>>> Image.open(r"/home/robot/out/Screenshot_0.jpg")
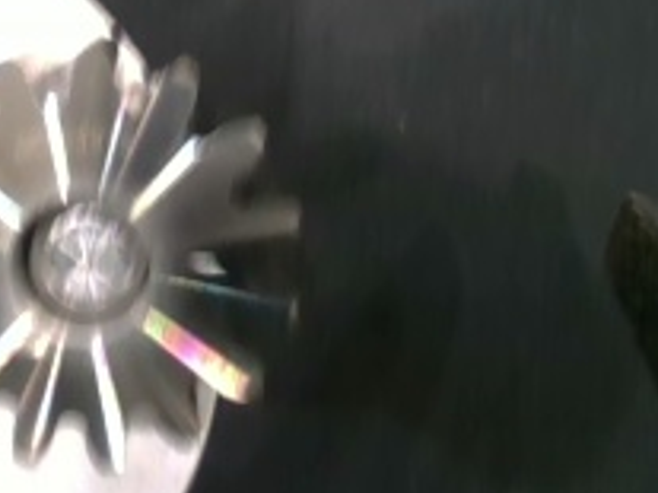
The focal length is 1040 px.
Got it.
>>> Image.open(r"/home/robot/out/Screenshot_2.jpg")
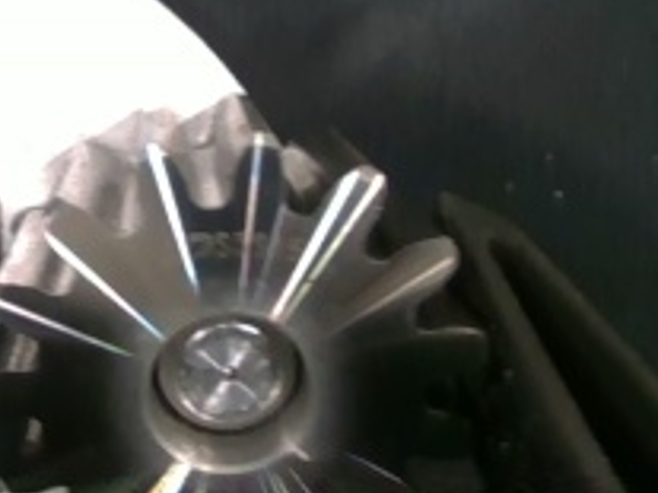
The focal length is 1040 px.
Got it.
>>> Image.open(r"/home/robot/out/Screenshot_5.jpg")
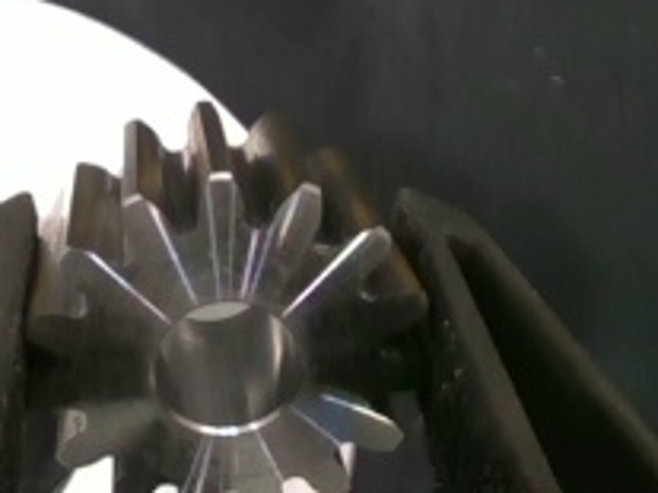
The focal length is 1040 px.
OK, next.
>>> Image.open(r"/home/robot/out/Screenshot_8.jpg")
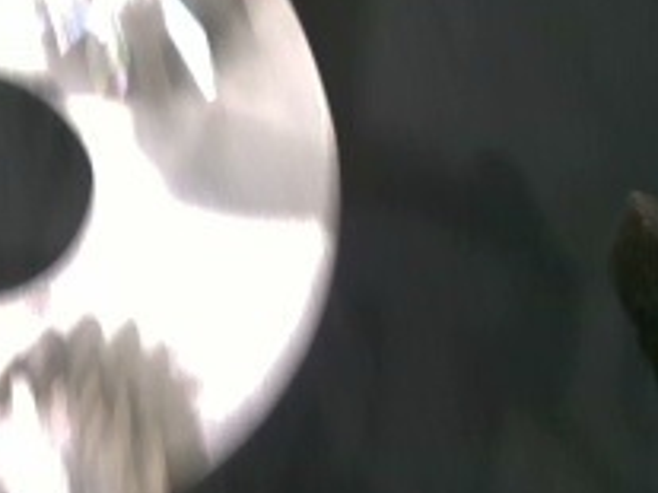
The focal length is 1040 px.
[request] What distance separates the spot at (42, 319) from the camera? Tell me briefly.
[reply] Roughly 188 mm from the viewpoint.
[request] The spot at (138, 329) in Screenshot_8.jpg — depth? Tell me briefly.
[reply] 189 mm or so.
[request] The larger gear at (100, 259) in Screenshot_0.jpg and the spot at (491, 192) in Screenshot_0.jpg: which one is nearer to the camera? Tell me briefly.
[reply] The larger gear at (100, 259) in Screenshot_0.jpg is the nearer one.
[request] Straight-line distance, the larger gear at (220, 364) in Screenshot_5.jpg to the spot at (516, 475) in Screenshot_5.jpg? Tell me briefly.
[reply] About 30 mm, straight-line.
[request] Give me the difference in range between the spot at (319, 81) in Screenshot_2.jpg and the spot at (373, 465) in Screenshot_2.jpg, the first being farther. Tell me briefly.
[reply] Just about 31 mm.
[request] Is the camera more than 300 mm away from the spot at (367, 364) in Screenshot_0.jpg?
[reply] no
